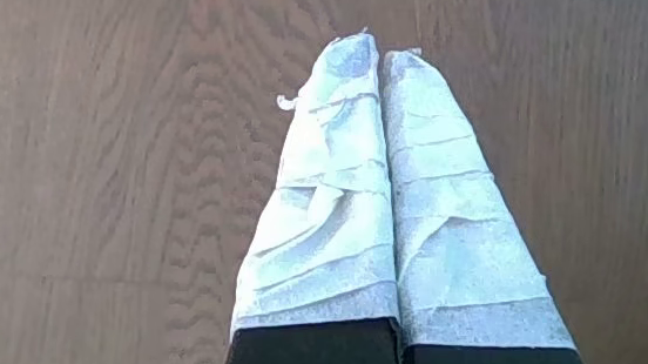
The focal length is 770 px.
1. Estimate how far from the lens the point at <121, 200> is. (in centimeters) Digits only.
64.3
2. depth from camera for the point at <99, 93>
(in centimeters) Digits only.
64.5
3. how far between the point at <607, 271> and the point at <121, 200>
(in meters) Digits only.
0.401
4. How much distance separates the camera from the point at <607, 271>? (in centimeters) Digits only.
63.2
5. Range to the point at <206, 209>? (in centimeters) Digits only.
64.1
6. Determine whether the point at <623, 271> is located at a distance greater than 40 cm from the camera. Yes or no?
yes
